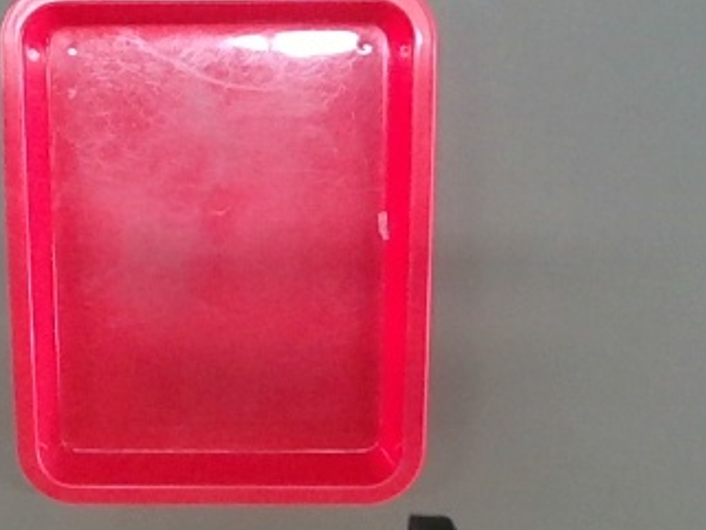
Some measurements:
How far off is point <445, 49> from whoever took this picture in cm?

55.2 centimetres.

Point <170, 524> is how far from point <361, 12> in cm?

36.9 centimetres.

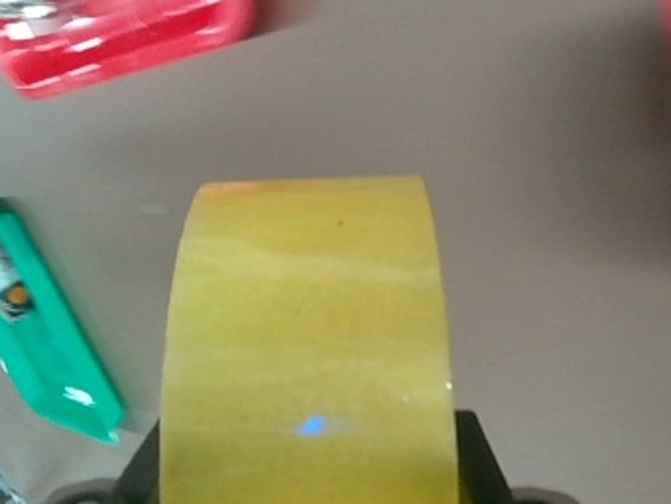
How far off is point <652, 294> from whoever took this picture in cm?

36.9 centimetres.

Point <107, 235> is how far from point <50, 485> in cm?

90.2 centimetres.

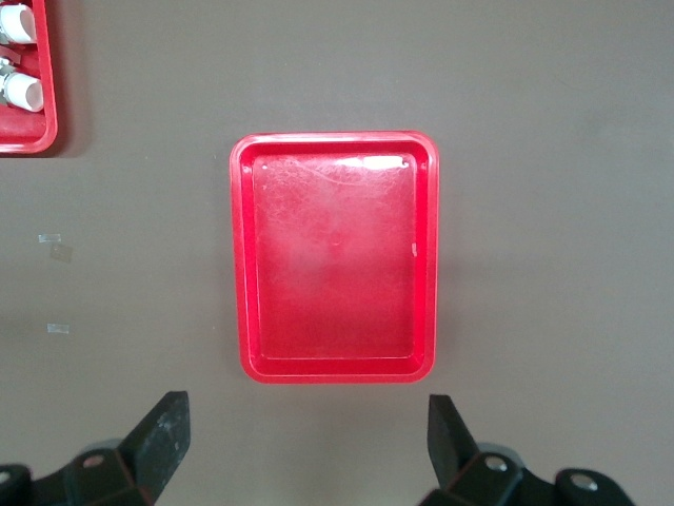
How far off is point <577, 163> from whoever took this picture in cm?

53.7 centimetres.

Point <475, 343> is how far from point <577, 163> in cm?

27.8 centimetres.

